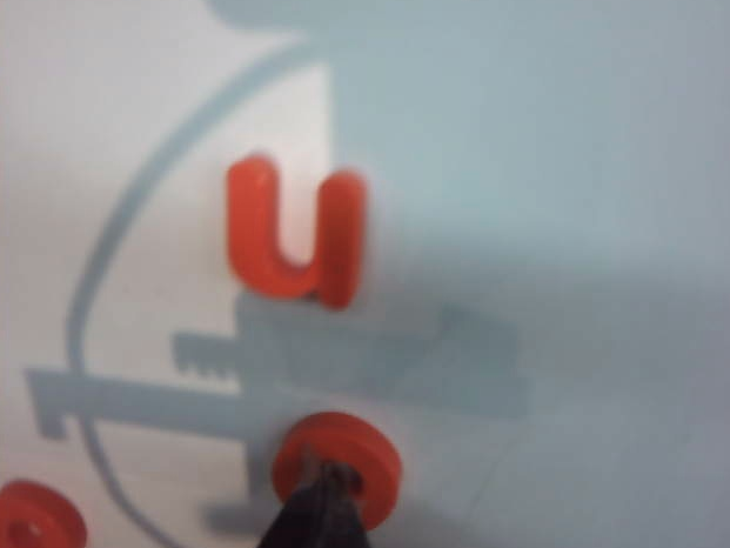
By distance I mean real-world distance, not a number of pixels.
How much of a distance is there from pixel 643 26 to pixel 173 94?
66mm

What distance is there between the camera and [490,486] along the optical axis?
3.84 inches

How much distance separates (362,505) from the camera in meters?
0.100

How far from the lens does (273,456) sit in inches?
4.16

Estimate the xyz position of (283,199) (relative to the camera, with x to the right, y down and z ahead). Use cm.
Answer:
(-1.3, -1.2, 8.5)

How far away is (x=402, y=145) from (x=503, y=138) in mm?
14

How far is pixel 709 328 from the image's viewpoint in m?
0.079

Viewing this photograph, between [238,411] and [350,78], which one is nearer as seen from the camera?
[350,78]

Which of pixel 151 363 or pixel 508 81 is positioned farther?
pixel 151 363

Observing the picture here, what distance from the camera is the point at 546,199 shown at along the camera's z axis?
77 mm

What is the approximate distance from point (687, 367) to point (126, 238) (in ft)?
0.308

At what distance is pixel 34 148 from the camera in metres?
0.091

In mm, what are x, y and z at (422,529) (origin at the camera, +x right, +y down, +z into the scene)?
(11, 50, 105)

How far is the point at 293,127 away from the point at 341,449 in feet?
0.184

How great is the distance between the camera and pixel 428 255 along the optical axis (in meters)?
0.084

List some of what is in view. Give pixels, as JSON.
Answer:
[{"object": "red ring", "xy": [340, 463]}]

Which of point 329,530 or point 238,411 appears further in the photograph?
point 238,411

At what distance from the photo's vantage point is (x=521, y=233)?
8.0cm
